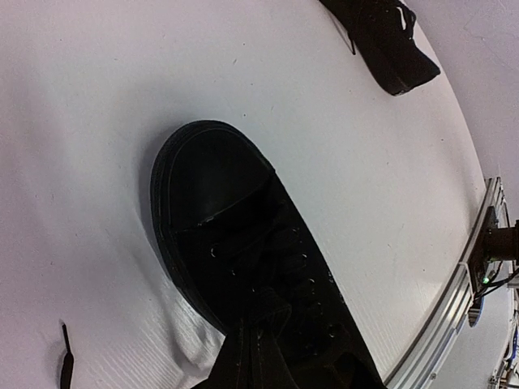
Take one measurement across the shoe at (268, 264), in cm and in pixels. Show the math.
Real span ≈ 8.7 cm
Endpoints: (189, 302), (315, 242)
Span in pixels = √((315 - 189)² + (302 - 242)²) = 140 px
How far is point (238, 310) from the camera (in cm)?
15.0
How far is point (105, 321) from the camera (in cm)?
14.3
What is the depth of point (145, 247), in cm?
16.3
